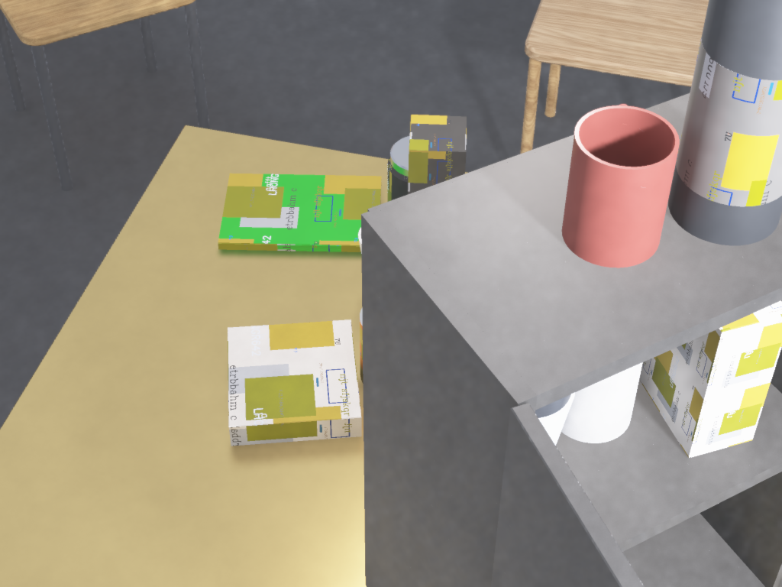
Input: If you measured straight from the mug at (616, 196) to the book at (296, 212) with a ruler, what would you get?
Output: 0.92 m
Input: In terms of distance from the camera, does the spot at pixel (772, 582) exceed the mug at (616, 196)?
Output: yes
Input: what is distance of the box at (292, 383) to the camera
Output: 1.57 m
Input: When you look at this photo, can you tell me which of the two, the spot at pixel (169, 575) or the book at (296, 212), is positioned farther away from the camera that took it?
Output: the book at (296, 212)
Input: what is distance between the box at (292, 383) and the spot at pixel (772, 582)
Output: 0.59 m
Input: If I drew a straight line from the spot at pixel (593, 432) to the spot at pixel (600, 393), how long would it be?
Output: 0.05 m
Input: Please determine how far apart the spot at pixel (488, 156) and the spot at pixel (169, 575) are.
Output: 2.17 m
